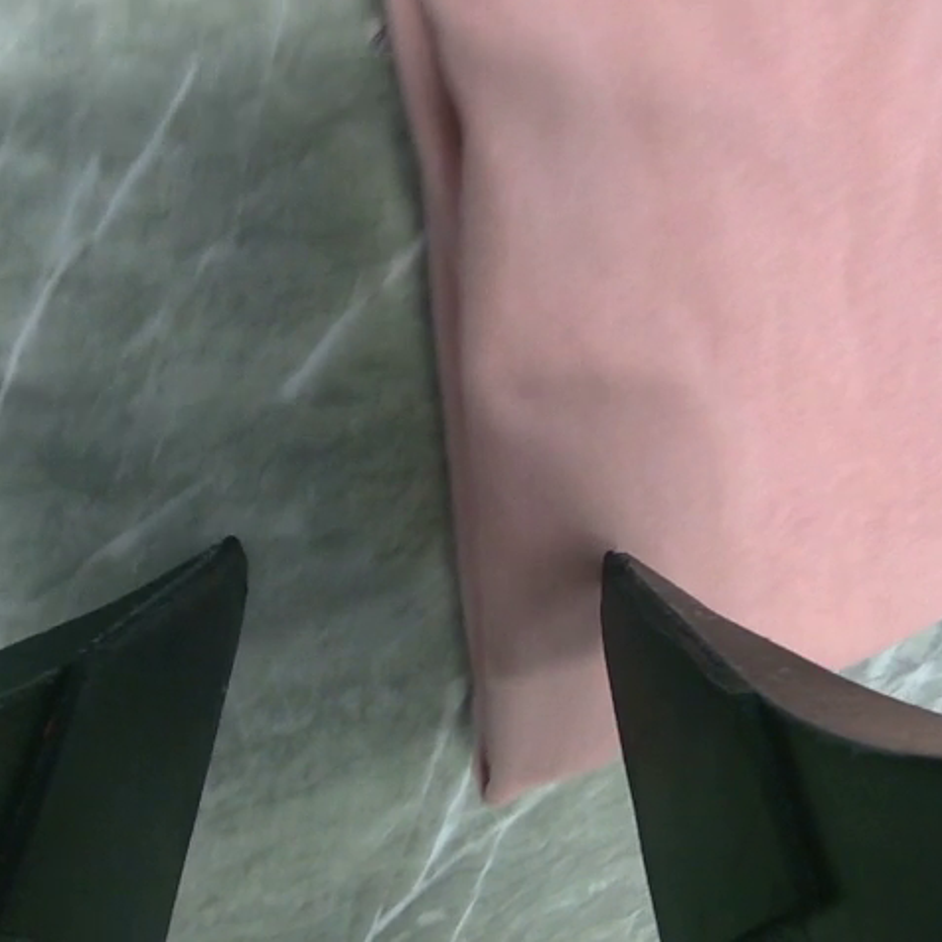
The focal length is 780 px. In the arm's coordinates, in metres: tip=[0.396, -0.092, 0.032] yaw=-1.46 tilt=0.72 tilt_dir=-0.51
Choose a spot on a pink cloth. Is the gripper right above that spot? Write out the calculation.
Pink cloth: at (759, 241)
Going straight down, the gripper lands at: (382, 529)
Error right in the picture ≈ 0.078 m
Error up in the picture ≈ 0.060 m
Picture right, in the arm's axes = (cos(yaw), sin(yaw)) = (cos(-1.46), sin(-1.46)) = (0.111, -0.994)
Picture up, in the arm's axes = (-sin(yaw), cos(yaw)) = (0.994, 0.111)
Move = error right × picture right + error up × picture up = 0.078 × (0.111, -0.994) + 0.060 × (0.994, 0.111) = (0.068, -0.071) m
Goal = tip + move = (0.396, -0.092) + (0.068, -0.071) = (0.464, -0.163) m
Distance to move = √(0.068² + (-0.071)²) = 0.098 m
Lined up (within 0.02 m)? 0.098 ≥ 0.02, so no
